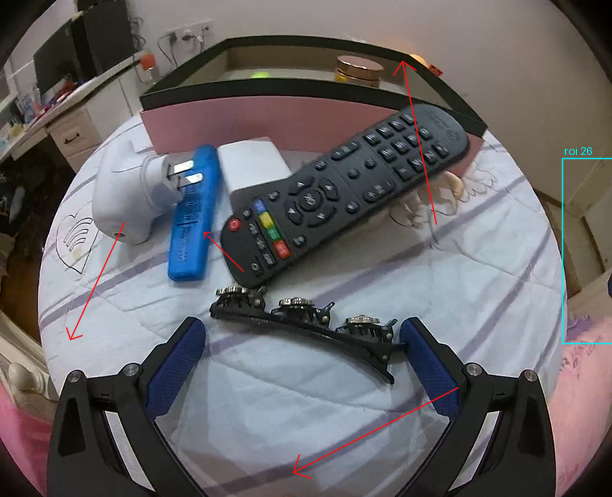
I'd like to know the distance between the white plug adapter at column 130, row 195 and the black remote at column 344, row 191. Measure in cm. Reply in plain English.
I get 10.9 centimeters.
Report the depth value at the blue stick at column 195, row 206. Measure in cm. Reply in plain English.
12.6 centimeters from the camera.
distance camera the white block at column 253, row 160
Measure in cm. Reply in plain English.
Looks like 13.5 centimeters.
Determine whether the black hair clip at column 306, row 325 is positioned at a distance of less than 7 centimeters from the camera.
No
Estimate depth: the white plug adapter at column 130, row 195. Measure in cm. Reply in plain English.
Roughly 9.6 centimeters from the viewpoint.
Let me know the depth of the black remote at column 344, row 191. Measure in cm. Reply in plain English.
10.7 centimeters or so.
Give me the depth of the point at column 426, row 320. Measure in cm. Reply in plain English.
10.8 centimeters from the camera.
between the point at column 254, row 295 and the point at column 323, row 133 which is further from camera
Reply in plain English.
That's the point at column 323, row 133.
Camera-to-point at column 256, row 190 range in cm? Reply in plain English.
Close to 12.7 centimeters.
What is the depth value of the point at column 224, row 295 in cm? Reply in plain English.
Around 10.6 centimeters.
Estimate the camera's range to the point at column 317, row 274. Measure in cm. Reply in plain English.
Depth: 12.1 centimeters.
